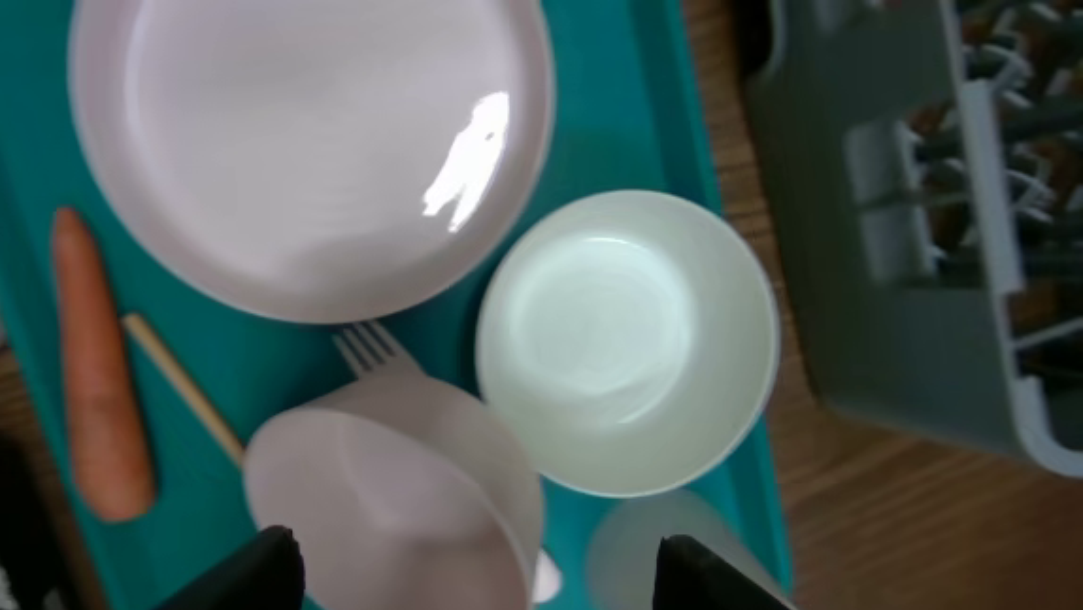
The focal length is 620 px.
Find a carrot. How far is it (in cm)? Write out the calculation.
Location: (108, 444)
Opposite edges: (56, 213), (123, 519)
Span in the image = sqrt((123 - 56)^2 + (519 - 213)^2) = 313 px
Real span ≈ 13.0 cm
Depth = focal length * real span / span in the image = 620 * 13.0 / 313 = 25.8 cm
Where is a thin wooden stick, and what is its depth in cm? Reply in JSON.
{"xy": [136, 327], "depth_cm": 26.3}
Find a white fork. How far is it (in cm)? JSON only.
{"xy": [372, 350], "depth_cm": 27.2}
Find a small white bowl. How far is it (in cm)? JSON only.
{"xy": [627, 342], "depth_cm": 28.4}
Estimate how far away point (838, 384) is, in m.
0.281
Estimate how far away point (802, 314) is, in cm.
29.0
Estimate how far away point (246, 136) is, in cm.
25.6
